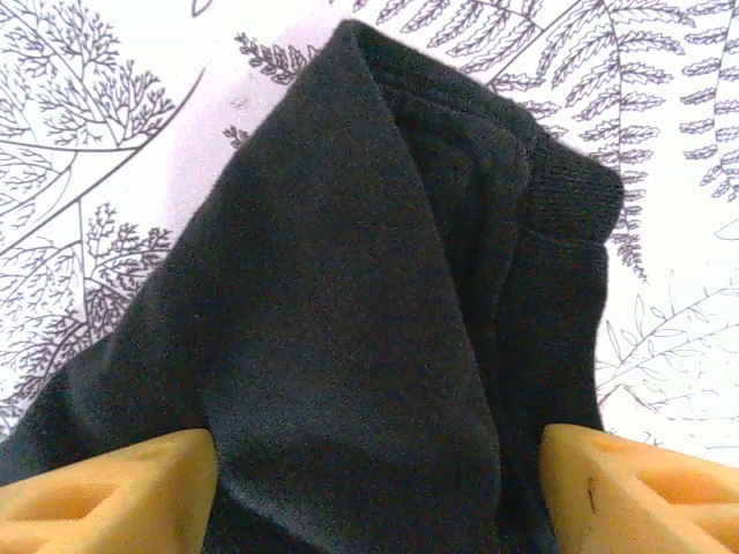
the t-shirt located at (x=382, y=289) depth from viewpoint:
8.2 cm
